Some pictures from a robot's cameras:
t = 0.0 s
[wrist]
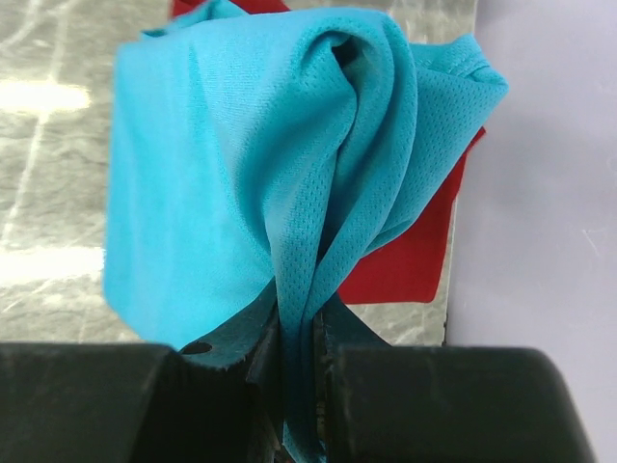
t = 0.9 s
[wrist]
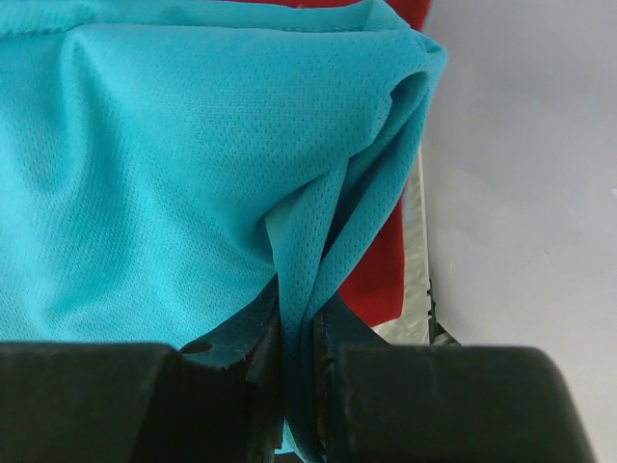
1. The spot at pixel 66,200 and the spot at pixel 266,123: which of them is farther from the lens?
the spot at pixel 66,200
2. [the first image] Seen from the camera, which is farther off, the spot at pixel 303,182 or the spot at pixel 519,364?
the spot at pixel 303,182
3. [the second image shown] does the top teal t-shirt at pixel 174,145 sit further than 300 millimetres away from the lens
nope
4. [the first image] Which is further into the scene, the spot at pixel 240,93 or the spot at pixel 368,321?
the spot at pixel 368,321
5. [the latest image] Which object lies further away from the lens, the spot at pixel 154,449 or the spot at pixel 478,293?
the spot at pixel 478,293
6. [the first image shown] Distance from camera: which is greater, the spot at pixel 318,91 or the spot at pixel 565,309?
the spot at pixel 565,309
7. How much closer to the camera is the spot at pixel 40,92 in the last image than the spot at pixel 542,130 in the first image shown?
244 millimetres
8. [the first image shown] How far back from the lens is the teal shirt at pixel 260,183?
roughly 111 millimetres
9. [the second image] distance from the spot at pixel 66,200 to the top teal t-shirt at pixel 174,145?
roughly 47 millimetres
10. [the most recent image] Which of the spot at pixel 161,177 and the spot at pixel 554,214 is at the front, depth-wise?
the spot at pixel 161,177
